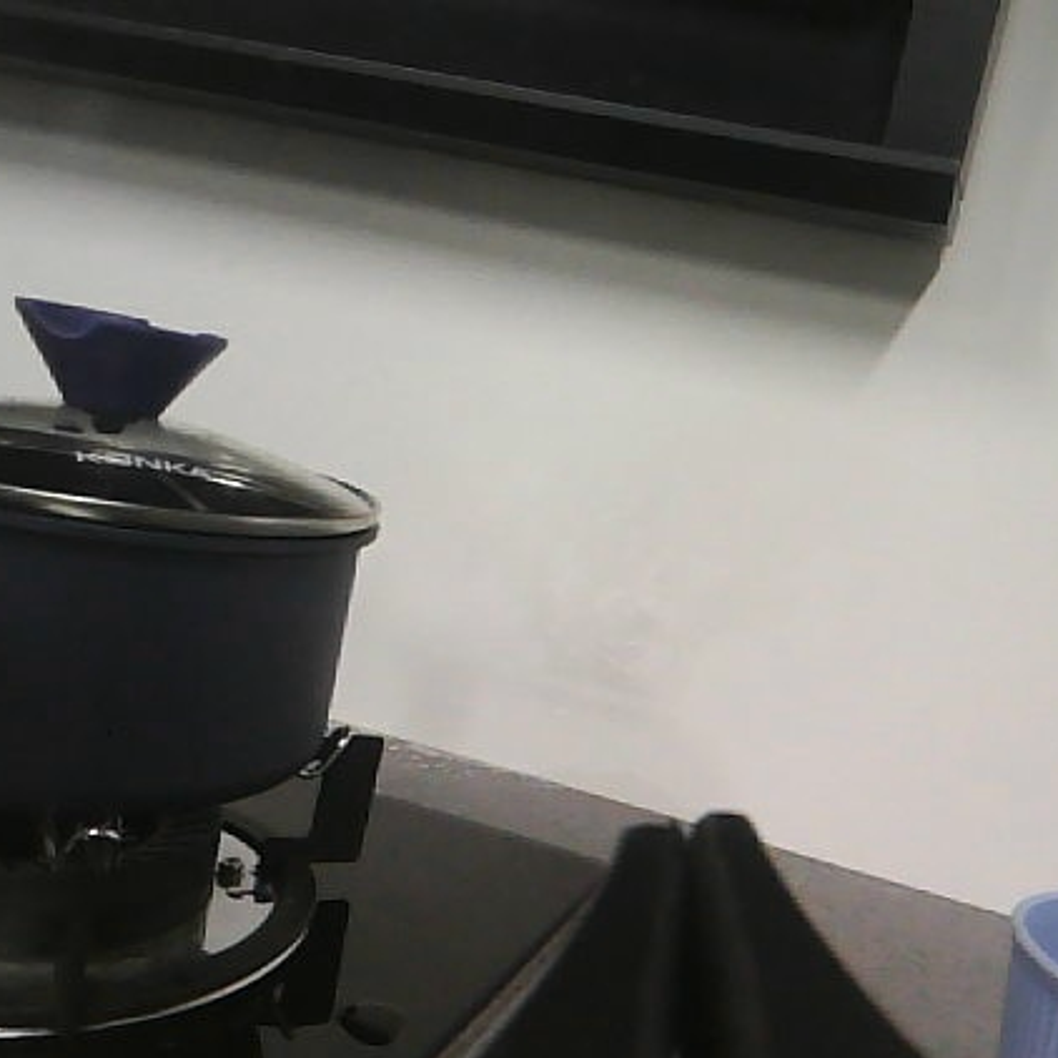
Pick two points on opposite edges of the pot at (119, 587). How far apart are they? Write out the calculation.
Real size ≈ 14.5 cm
Edges: (131, 319), (131, 813)
Size in the image = 813 - 319 = 494 px
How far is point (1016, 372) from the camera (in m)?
0.581
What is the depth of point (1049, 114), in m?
0.566
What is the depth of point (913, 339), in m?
0.589
